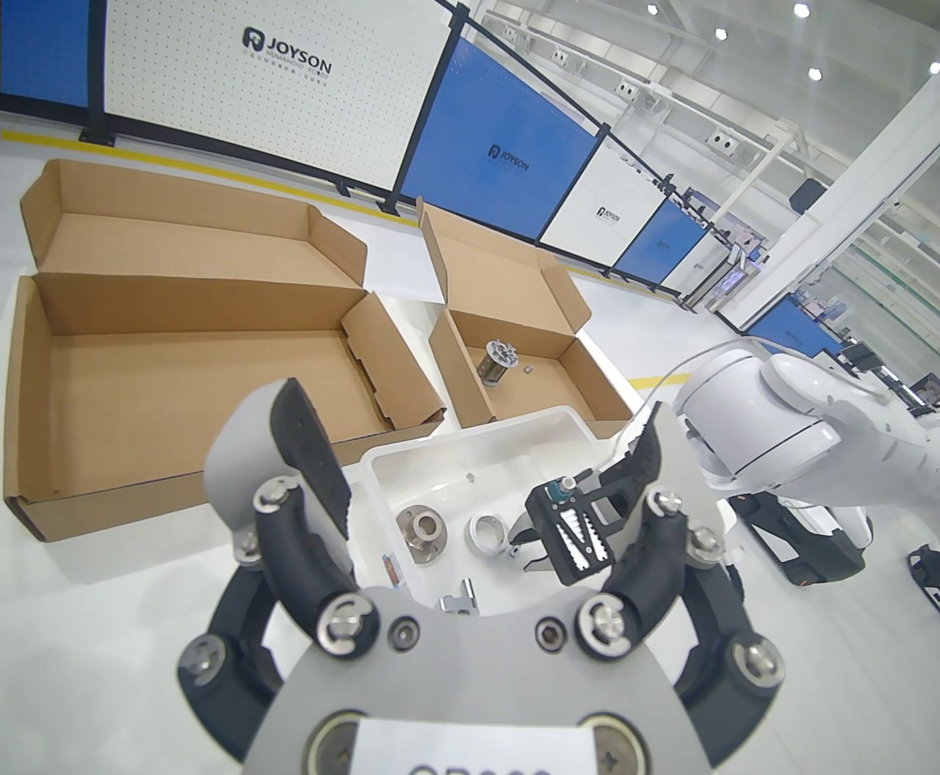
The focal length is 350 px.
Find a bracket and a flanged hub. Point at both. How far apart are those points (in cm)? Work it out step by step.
Bracket: at (465, 602), depth ≈ 31.8 cm
Flanged hub: at (421, 528), depth ≈ 35.8 cm
Gap across the image ≈ 7.0 cm
Depth gap = 35.8 - 31.8 = 4.0 cm
Total distance = √(gap across the image² + depth gap²) = √(7.0² + 4.0²) = 8.1 cm
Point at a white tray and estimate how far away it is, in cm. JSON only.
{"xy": [561, 412], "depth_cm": 45.3}
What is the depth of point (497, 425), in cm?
38.6
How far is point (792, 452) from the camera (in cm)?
23.4
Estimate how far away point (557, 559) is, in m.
0.24
